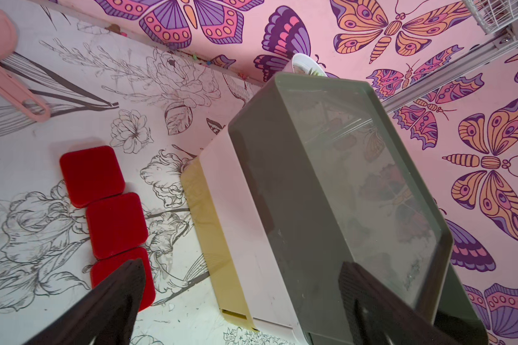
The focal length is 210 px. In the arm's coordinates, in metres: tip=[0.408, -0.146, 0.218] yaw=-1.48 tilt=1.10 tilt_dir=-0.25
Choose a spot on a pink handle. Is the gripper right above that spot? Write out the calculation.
Pink handle: at (14, 87)
Spot straight below the gripper: (146, 280)
Offset right in the image ~ -0.184 m
Offset up in the image ~ 0.181 m
Image right, in the arm's axes = (cos(yaw), sin(yaw)) = (cos(-1.48), sin(-1.48)) = (0.091, -0.996)
Image up, in the arm's axes = (-sin(yaw), cos(yaw)) = (0.996, 0.091)
Move = offset right * image right + offset up * image up = -0.184 * (0.091, -0.996) + 0.181 * (0.996, 0.091) = (0.164, 0.200) m
New position = tip + move = (0.408, -0.146) + (0.164, 0.200) = (0.572, 0.054) m
Length of the move = sqrt(0.164**2 + 0.200**2) = 0.259 m
Lined up (within 0.02 m)? 0.259 >= 0.02, so no
